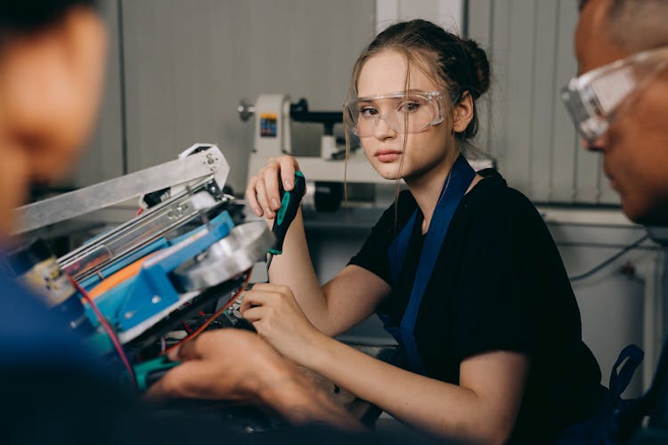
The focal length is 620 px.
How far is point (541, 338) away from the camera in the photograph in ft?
3.51

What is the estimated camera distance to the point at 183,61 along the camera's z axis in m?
2.86

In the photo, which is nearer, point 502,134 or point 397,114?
point 397,114

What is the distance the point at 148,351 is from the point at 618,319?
218 cm

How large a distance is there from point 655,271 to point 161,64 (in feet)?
7.45

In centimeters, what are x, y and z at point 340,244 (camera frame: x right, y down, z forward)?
(3, 9, 263)

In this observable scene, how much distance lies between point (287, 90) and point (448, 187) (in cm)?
171

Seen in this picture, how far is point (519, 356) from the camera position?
3.13 ft

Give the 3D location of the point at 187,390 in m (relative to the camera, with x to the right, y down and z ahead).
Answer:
(-0.15, 0.17, 0.63)

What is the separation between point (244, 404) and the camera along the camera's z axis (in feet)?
2.13

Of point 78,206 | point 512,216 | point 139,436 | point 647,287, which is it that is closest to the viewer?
point 139,436

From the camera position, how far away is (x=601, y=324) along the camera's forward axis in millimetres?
2494

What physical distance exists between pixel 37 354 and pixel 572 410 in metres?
0.98

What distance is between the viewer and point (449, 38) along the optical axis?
130cm

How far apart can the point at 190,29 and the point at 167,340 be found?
7.18 feet

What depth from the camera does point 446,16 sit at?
2.51 metres

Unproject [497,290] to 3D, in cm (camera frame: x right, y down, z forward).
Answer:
(26, 11, 98)

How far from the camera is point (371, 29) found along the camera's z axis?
8.81ft

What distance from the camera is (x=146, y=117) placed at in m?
2.95

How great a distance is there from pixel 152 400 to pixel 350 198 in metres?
2.28

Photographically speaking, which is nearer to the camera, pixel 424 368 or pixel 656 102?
pixel 656 102

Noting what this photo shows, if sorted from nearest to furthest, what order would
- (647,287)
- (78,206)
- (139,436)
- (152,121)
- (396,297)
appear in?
(139,436) → (78,206) → (396,297) → (647,287) → (152,121)

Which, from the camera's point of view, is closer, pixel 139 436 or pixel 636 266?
pixel 139 436
